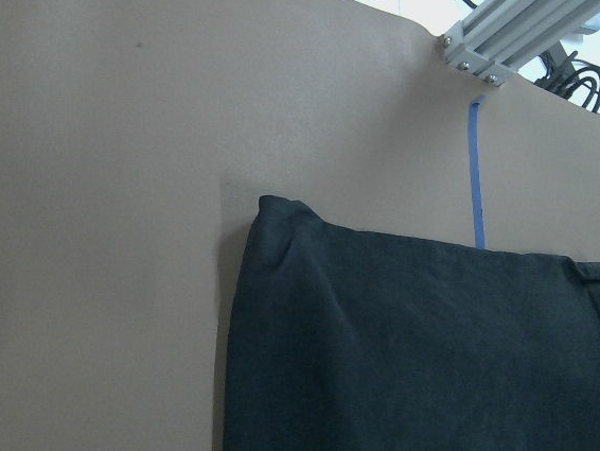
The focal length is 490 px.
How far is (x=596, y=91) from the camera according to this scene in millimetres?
599

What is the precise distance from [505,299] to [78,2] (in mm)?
358

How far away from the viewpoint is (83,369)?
237 mm

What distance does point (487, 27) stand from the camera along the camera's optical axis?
0.399 meters

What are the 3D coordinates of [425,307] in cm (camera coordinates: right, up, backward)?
(8.6, -5.6, -34.0)

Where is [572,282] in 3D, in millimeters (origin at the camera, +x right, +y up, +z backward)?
(230, -48, -421)

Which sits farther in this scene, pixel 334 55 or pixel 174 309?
pixel 334 55

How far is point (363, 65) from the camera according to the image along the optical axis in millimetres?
394

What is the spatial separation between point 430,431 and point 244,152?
0.697 ft

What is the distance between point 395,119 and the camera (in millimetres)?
392

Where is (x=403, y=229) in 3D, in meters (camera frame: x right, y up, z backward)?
(0.075, -0.003, -0.361)

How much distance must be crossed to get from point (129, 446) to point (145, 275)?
86mm

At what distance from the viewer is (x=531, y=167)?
45.3cm

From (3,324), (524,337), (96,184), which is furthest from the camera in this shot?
(524,337)

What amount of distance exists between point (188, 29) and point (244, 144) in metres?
0.088

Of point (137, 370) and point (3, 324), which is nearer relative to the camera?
point (3, 324)

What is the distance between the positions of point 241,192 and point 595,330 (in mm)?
315

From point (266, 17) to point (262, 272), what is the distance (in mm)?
199

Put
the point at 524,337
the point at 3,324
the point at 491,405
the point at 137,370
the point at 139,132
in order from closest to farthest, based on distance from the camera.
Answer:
the point at 3,324, the point at 137,370, the point at 139,132, the point at 491,405, the point at 524,337

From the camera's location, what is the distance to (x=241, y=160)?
317mm

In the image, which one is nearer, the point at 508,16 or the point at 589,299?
the point at 508,16

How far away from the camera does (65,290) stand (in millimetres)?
244

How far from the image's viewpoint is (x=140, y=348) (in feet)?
0.827
